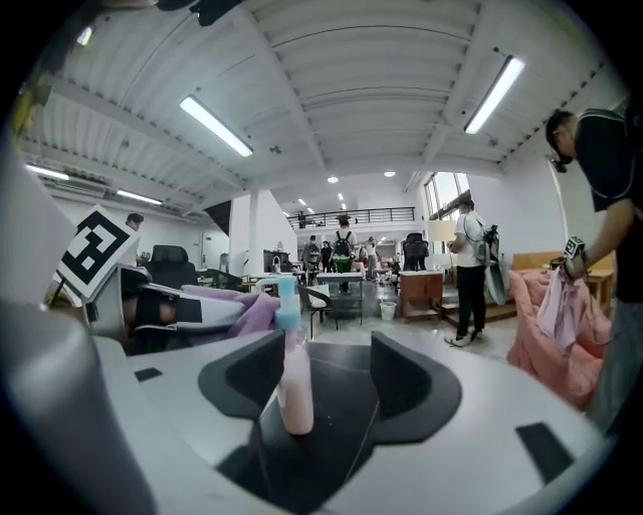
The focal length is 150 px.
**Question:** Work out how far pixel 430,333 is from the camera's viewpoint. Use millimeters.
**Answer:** 1596mm.

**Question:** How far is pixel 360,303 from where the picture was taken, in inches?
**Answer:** 95.8in.

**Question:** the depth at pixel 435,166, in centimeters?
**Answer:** 221.4cm.

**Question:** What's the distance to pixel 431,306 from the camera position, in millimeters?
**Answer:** 2104mm.

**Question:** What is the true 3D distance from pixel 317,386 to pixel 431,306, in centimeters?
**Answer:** 262.3cm.

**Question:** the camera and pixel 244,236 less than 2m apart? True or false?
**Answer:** False.

